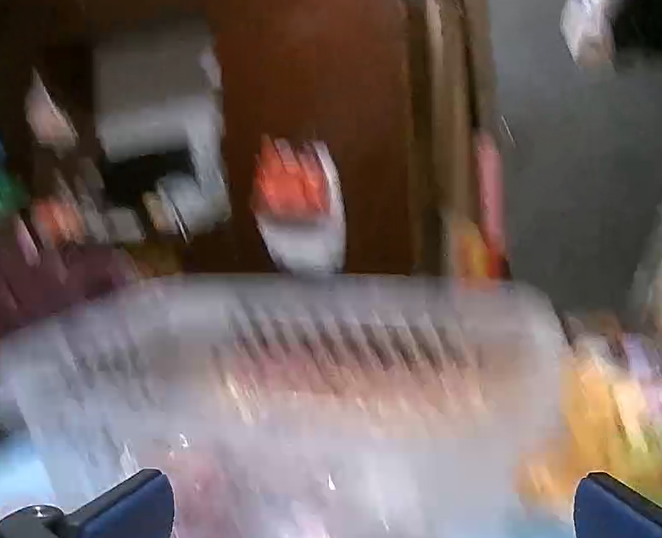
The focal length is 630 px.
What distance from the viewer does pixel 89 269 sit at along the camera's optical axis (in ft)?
3.789

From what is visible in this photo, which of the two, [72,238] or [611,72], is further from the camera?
[72,238]

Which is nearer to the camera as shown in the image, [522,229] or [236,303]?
[236,303]

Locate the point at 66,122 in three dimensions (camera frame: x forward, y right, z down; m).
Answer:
(3.122, -1.416, -0.801)

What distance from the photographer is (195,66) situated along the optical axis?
3.071 metres

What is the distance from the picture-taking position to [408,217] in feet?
7.958

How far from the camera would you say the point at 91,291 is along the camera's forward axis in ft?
3.652

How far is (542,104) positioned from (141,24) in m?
1.845

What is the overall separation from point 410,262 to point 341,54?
0.863m

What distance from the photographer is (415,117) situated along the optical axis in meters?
2.443

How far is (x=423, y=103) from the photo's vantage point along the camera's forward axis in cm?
250.9

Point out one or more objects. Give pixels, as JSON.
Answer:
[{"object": "clear plastic bin", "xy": [282, 406]}]

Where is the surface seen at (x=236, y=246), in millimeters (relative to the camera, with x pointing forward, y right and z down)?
(2690, -402, -97)

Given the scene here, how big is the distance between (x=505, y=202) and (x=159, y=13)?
1.752 m

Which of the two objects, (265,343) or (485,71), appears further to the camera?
(485,71)

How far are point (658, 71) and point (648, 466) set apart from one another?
6.971ft

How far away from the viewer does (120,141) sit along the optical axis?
3310 mm

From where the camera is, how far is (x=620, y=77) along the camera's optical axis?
7.711ft
